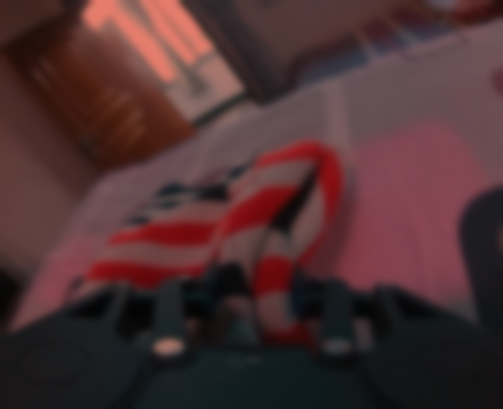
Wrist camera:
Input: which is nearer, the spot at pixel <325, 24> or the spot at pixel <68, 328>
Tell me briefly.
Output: The spot at pixel <68, 328>, it seems.
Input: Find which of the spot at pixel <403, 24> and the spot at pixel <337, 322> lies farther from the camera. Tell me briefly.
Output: It would be the spot at pixel <403, 24>.
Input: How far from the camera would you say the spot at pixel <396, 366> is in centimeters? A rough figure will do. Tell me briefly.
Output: The spot at pixel <396, 366> sits about 5 cm away.
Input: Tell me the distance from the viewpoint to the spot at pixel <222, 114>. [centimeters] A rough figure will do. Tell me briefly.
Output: It's about 343 cm away.
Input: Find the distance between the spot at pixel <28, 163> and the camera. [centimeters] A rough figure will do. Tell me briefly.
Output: Looks like 136 cm.
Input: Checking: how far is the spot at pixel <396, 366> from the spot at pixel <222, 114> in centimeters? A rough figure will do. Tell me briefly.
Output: I'd say 360 cm.
